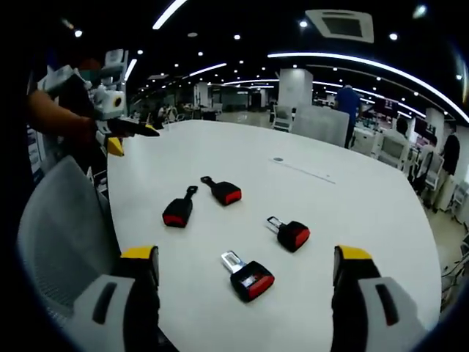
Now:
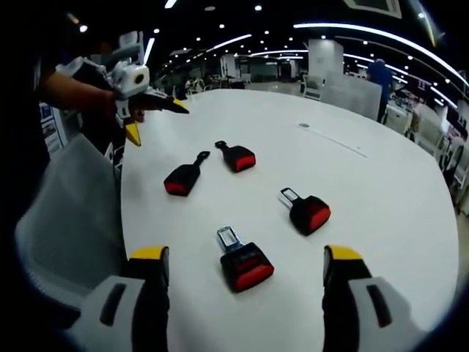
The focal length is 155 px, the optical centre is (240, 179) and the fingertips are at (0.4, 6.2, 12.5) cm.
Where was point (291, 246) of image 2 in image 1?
[282, 262]
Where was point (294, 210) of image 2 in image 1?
[281, 234]
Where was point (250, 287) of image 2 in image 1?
[258, 295]
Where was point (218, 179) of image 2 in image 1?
[209, 211]
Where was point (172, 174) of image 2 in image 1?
[169, 208]
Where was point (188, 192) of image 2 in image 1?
[185, 224]
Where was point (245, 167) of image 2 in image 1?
[232, 201]
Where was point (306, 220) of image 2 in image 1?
[291, 240]
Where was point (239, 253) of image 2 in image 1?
[245, 270]
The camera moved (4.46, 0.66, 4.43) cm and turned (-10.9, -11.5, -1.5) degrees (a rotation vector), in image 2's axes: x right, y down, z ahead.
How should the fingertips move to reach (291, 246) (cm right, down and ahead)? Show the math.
Match in image 1: (282, 262)
Lens distortion: significant, but it mostly cancels in the depth
Corrected for the turn = (282, 262) rotated by (10.9, 11.5, 1.5) degrees = (311, 233)
Shift in x = 311 − 291 = 20 px
Pixels from centre = 311 − 240 = 71 px
Depth = (focal length × move right − pixels from centre × move ahead) / shift = (155 × 4.46 − 71 × 4.43) / 20 = (691.3 − 314.53) / 20 = 376.77 / 20 = 18.8 cm
Right of the camera ≈ 6.9 cm
Down from the camera ≈ 9.0 cm
Offset = (right, down, depth) − fingertips = (6.9, 9.0, 18.8) − (0.4, 6.2, 12.5) = (6.5, 2.8, 6.3) cm
Between the fingers? no
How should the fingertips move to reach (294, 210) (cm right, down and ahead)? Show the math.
Match in image 1: (281, 234)
Lens distortion: small
Corrected for the turn = (281, 234) rotated by (10.9, 11.5, 1.5) degrees = (312, 207)
Shift in x = 312 − 294 = 18 px
Pixels from centre = 312 − 240 = 72 px
Depth = (focal length × move right − pixels from centre × move ahead) / shift = (155 × 4.46 − 72 × 4.43) / 18 = (691.3 − 318.96) / 18 = 372.34 / 18 = 20.7 cm
Right of the camera ≈ 7.8 cm
Down from the camera ≈ 4.4 cm
Offset = (right, down, depth) − fingertips = (7.8, 4.4, 20.7) − (0.4, 6.2, 12.5) = (7.4, -1.8, 8.2) cm
Between the fingers? no
